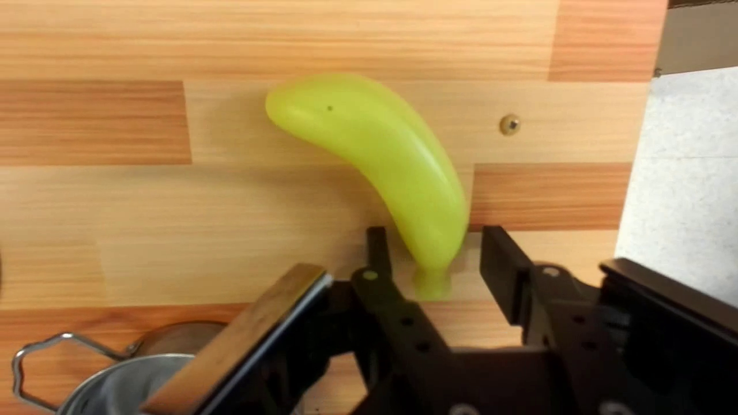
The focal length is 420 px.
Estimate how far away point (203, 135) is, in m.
0.158
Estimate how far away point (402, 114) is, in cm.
14.3
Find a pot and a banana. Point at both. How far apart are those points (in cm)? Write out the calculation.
Pot: at (133, 380), depth ~ 15.7 cm
Banana: at (398, 149), depth ~ 14.4 cm
Difference across the image ~ 12.8 cm
Depth difference = 15.7 - 14.4 = 1.3 cm
Total distance = sqrt(difference across the image**2 + depth difference**2) = sqrt(12.8**2 + 1.3**2) = 12.9 cm
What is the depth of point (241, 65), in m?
0.151
